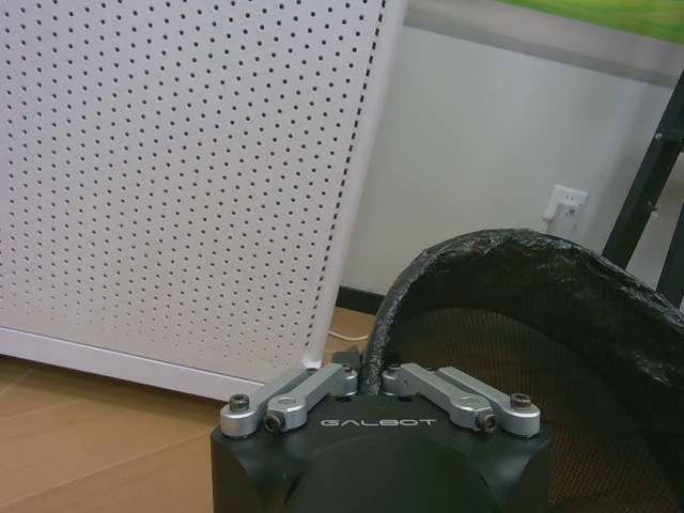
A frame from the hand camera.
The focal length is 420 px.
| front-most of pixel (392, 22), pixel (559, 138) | Pixel (392, 22) |
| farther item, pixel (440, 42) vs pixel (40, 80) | Pixel (440, 42) |
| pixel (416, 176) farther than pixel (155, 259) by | 47.9 cm |
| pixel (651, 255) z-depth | 103.2 cm |
